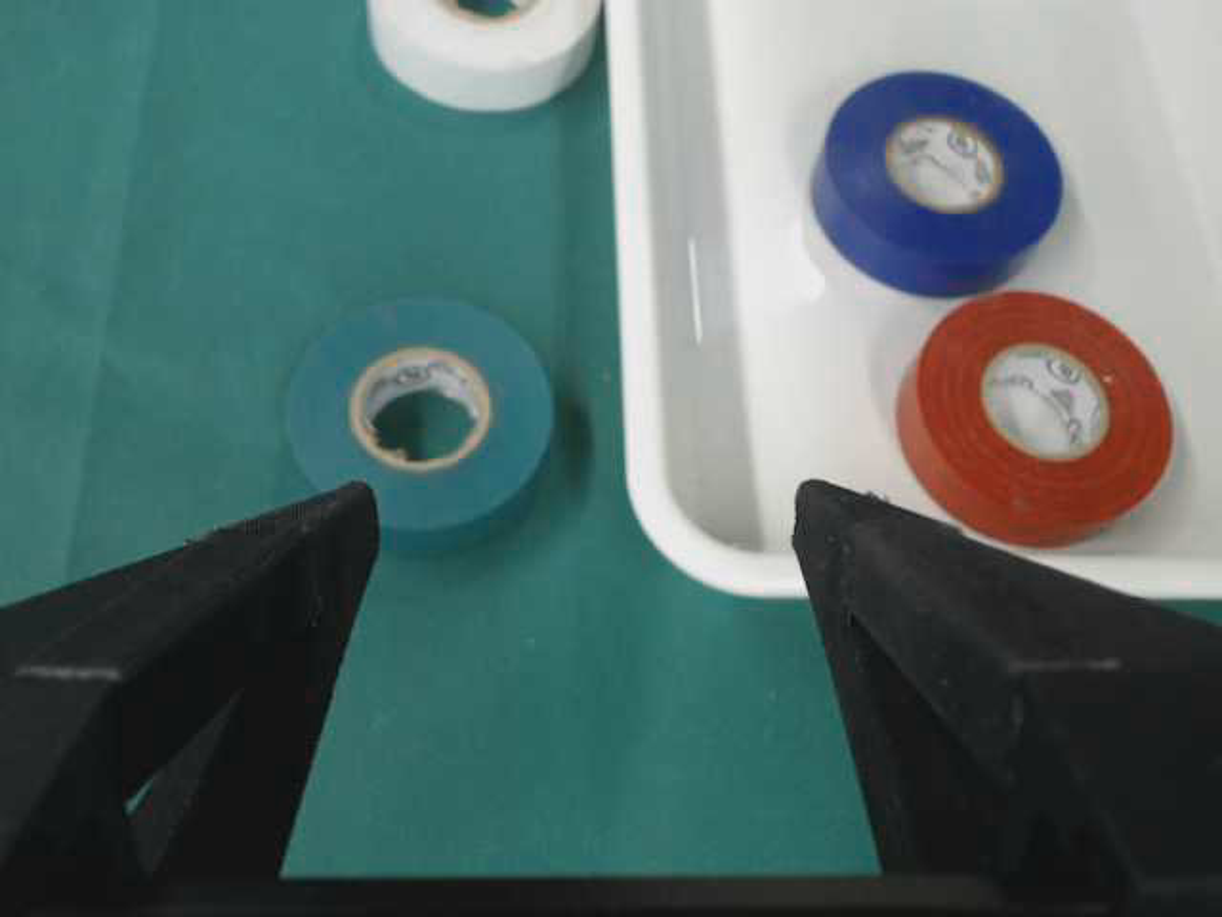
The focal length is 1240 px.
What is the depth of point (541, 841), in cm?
29.9
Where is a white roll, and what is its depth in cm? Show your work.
Position in the image: (487, 35)
Opposite edges: (377, 56), (590, 56)
Size in pixels = 590 − 377 = 213 px
Actual size ≈ 6.9 cm
Distance from the camera = focal length × actual size ÷ size in pixels = 1240 × 6.9 ÷ 213 = 40.2 cm
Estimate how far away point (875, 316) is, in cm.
37.7
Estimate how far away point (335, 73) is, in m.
0.400
